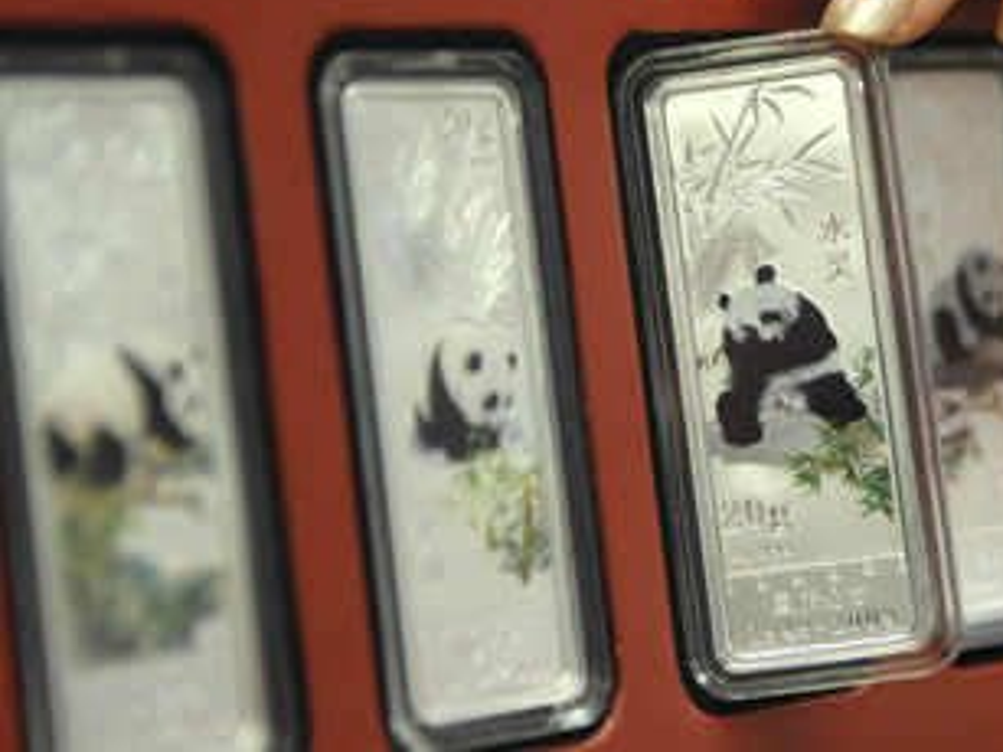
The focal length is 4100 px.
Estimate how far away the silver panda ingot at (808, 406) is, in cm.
37.2
